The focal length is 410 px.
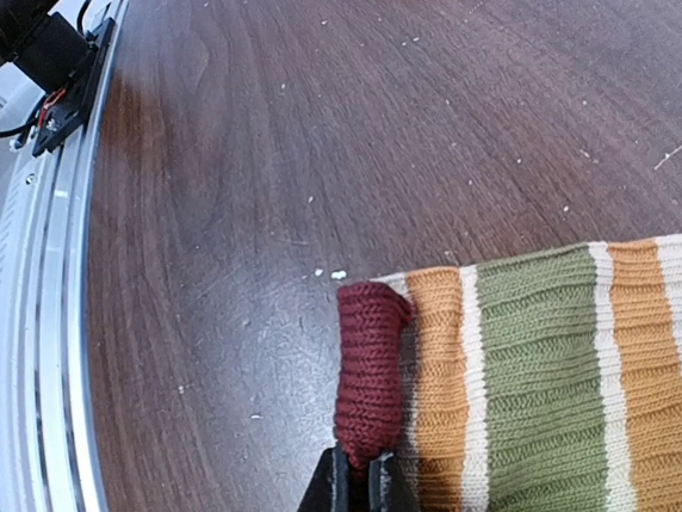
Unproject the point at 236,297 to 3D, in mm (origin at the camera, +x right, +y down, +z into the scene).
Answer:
(-36, 15, 137)

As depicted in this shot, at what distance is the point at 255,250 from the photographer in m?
0.142

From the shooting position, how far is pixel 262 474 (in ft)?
0.356

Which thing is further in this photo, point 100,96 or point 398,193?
point 100,96

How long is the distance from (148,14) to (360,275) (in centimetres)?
36.5

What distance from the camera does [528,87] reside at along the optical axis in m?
0.128

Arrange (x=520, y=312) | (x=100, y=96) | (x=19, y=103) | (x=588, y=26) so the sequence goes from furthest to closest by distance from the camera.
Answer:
1. (x=19, y=103)
2. (x=100, y=96)
3. (x=588, y=26)
4. (x=520, y=312)

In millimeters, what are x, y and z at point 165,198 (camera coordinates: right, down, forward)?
(-82, -26, 176)

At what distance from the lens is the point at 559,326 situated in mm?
91

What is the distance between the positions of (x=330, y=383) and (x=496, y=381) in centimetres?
4.7

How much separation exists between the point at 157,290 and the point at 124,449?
0.217 ft

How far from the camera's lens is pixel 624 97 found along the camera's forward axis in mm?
112

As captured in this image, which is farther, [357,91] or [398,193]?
[357,91]

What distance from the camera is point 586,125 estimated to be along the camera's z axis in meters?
0.114

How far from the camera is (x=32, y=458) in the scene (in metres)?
0.144

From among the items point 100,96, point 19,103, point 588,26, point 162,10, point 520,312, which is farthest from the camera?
point 19,103

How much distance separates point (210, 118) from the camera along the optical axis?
188mm

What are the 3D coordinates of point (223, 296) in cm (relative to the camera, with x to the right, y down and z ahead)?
(-4.2, 1.4, 14.0)

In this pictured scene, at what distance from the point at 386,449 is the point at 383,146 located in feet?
0.327

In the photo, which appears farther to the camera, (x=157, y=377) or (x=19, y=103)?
(x=19, y=103)

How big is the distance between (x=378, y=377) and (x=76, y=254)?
183mm

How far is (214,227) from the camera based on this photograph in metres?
0.155

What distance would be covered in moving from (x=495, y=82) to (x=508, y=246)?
0.067 metres
